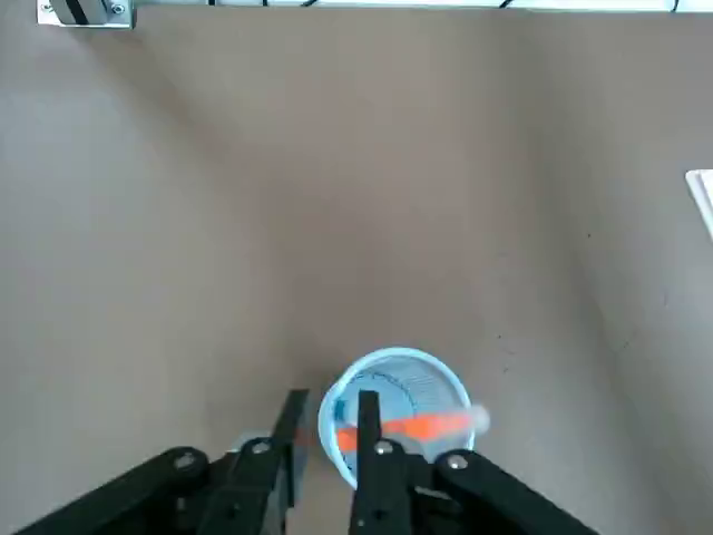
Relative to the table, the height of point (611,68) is 0.0 centimetres.
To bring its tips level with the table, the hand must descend 19.4 centimetres.
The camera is 35.7 centimetres above the table.
